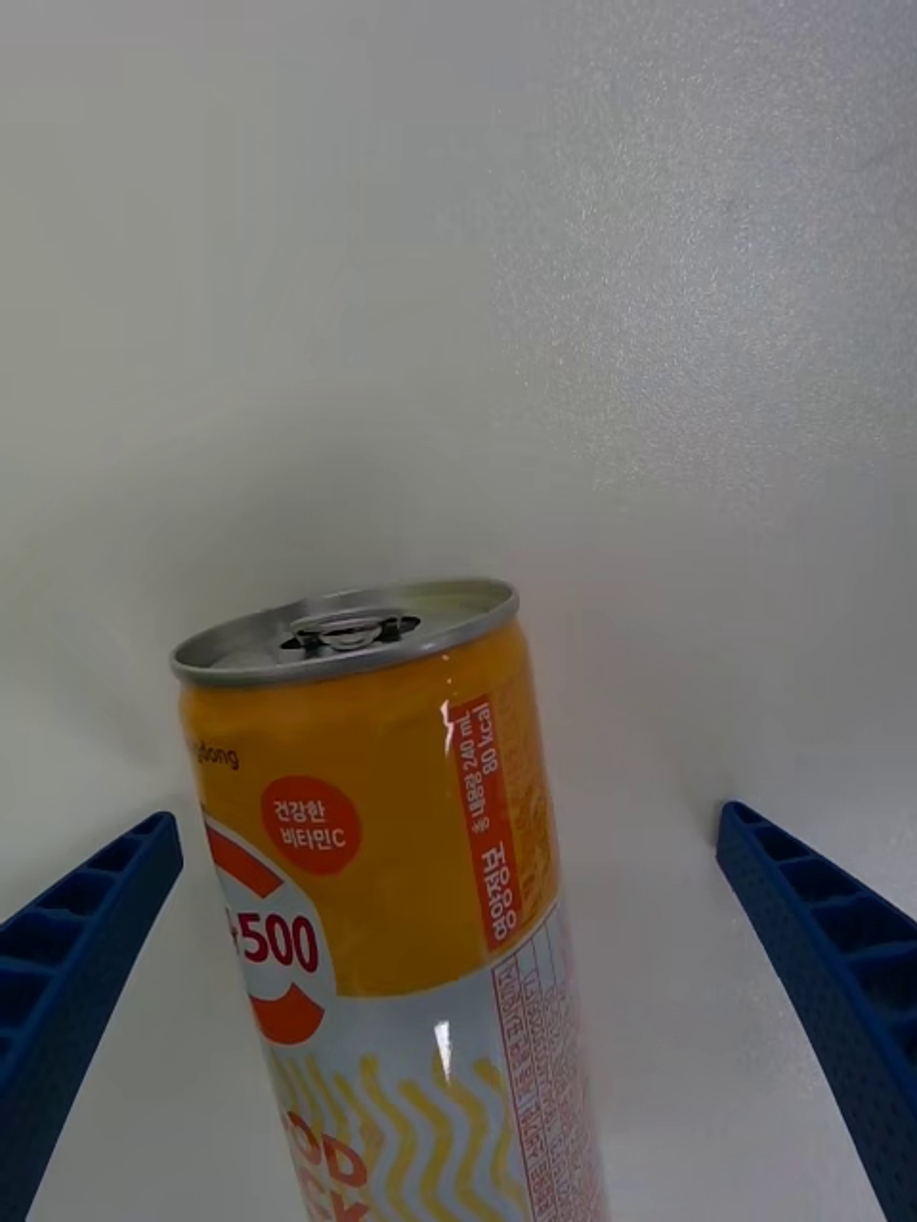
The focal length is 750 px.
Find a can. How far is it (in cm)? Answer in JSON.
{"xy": [381, 825], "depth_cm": 9.4}
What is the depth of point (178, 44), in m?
0.124
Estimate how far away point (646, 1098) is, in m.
0.156
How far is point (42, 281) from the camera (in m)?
0.136
